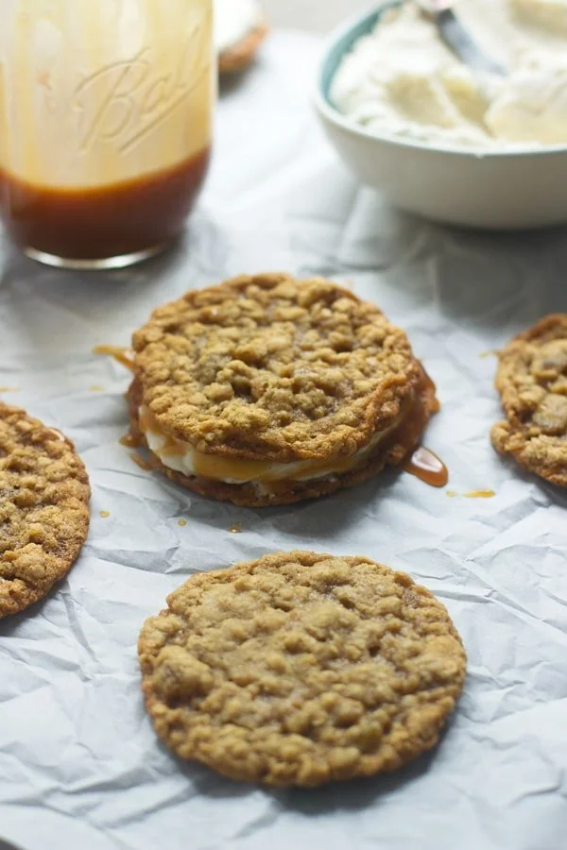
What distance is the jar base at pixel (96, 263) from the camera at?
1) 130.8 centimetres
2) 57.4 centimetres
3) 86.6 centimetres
2) 57.4 centimetres
